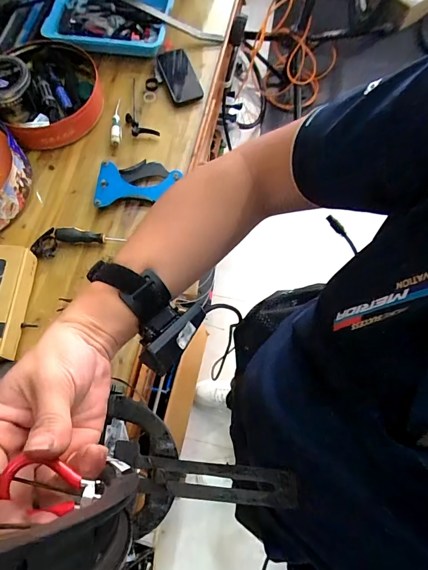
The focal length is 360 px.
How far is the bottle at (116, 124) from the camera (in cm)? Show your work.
Endpoints: (117, 101), (117, 146)
True size ≈ 11.0 cm
Size in pixels = 146 - 101 = 45 px
Depth = focal length · true size / size in pixels = 360 · 11.0 / 45 = 88.0 cm
